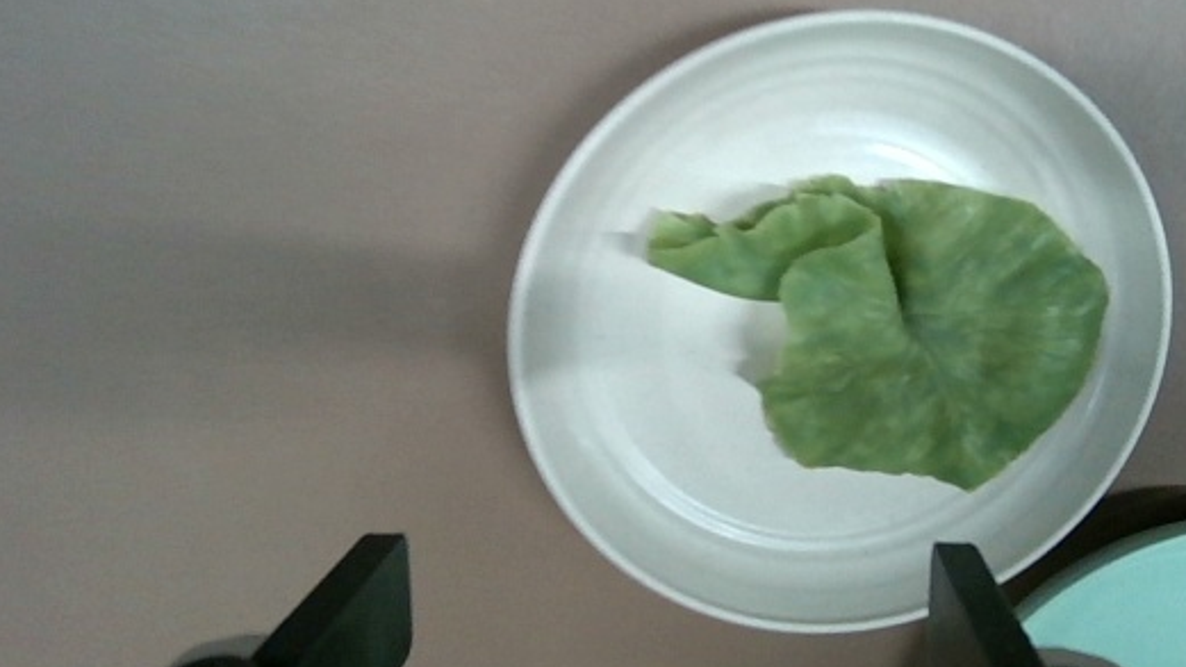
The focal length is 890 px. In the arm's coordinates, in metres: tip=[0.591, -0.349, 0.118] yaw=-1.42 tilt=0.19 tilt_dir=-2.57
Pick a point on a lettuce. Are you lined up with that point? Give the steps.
Lettuce: pixel (925, 322)
Going straight down, the gripper lands at: (664, 352)
Offset right in the picture ≈ 0.080 m
Offset up in the picture ≈ 0.010 m
Picture right, in the arm's axes = (cos(yaw), sin(yaw)) = (cos(-1.42), sin(-1.42)) = (0.150, -0.989)
Picture up, in the arm's axes = (-sin(yaw), cos(yaw)) = (0.989, 0.150)
Move = offset right × picture right + offset up × picture up = 0.080 × (0.150, -0.989) + 0.010 × (0.989, 0.150) = (0.022, -0.078) m
New position = tip + move = (0.591, -0.349) + (0.022, -0.078) = (0.613, -0.427) m
Distance to move = √(0.022² + (-0.078)²) = 0.081 m
Lined up (within 0.02 m)? 0.081 ≥ 0.02, so no
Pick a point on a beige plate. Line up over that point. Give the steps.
Beige plate: pixel (654, 449)
Going straight down, the gripper lands at: (664, 352)
Offset right in the picture ≈ -0.005 m
Offset up in the picture ≈ -0.033 m
Picture right, in the arm's axes = (cos(yaw), sin(yaw)) = (cos(-1.42), sin(-1.42)) = (0.150, -0.989)
Picture up, in the arm's axes = (-sin(yaw), cos(yaw)) = (0.989, 0.150)
Move = offset right × picture right + offset up × picture up = -0.005 × (0.150, -0.989) + (-0.033) × (0.989, 0.150) = (-0.033, 0.000) m
New position = tip + move = (0.591, -0.349) + (-0.033, 0.000) = (0.558, -0.349) m
Distance to move = √((-0.033)² + 0.000²) = 0.033 m
Lined up before the move (within 0.02 m)? 0.033 ≥ 0.02, so no
